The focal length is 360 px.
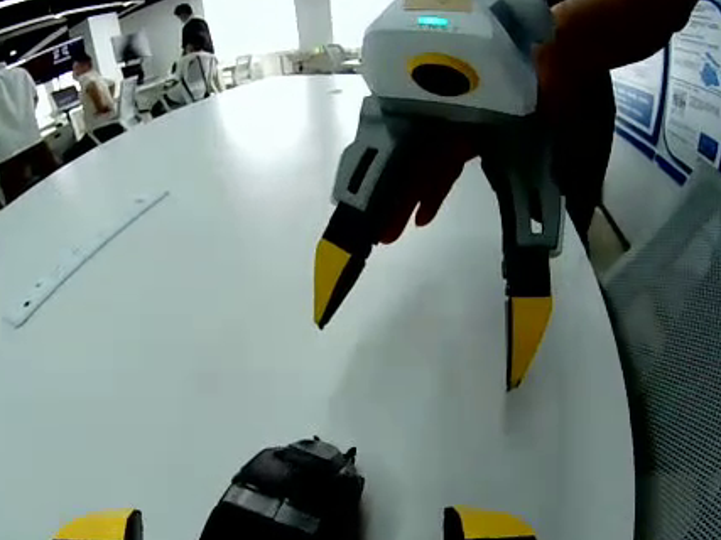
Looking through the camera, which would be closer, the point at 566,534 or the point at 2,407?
the point at 566,534

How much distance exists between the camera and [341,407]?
0.207 metres

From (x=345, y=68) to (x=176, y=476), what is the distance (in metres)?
3.900

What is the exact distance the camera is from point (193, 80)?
3108 mm

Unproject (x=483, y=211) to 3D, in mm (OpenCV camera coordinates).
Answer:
(152, -76, 425)

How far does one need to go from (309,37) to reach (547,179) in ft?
19.444

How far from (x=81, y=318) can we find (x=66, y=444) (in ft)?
0.453

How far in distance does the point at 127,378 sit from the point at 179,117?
3.323 ft

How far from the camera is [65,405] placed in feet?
0.608

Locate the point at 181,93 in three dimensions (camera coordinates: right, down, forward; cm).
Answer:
(-182.3, -203.0, 325.4)

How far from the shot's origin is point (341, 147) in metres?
0.597

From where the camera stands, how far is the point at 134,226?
15.39 inches

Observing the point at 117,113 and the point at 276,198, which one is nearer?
the point at 276,198

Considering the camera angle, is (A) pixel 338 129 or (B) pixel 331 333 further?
(A) pixel 338 129

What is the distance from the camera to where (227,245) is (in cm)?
34.7

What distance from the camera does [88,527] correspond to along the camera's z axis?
0.191ft

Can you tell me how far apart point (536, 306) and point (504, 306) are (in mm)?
127

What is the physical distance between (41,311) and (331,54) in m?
4.126

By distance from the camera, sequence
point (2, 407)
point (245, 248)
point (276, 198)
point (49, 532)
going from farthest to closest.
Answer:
point (276, 198), point (245, 248), point (2, 407), point (49, 532)

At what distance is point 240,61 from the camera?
4.717 m

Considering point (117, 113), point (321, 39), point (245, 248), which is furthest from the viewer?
point (321, 39)

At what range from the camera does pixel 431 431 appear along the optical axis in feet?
0.642

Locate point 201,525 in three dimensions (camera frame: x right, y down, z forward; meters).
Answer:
(-0.081, 0.131, 0.139)
